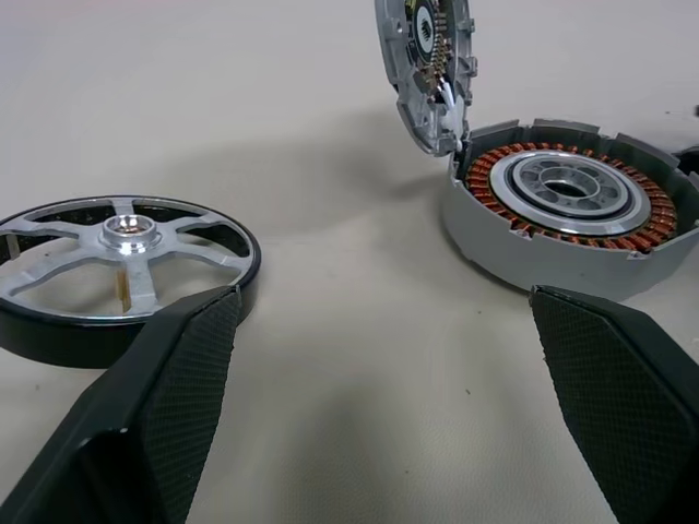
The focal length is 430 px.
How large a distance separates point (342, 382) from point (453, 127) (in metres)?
0.115

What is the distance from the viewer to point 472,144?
0.195m

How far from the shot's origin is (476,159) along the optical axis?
18.9 centimetres

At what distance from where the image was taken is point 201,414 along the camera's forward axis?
2.98 inches

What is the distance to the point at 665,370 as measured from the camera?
6.2 centimetres

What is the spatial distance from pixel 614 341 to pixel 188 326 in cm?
7.2

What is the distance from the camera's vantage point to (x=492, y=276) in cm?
16.8

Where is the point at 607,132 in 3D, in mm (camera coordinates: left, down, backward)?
(-160, -82, -258)

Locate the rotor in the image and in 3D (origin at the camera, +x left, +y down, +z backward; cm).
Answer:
(121, 268), at (7.3, 0.1, -13.6)

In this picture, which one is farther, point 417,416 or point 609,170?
point 609,170

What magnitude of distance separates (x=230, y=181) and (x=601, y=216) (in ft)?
0.538

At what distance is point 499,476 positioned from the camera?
10.9cm

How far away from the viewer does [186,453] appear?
69mm

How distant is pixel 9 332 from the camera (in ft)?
0.361

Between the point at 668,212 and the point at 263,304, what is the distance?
15.8 cm

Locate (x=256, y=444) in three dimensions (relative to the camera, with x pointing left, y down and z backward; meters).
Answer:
(0.025, 0.049, -0.114)

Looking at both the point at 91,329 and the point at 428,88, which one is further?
the point at 428,88
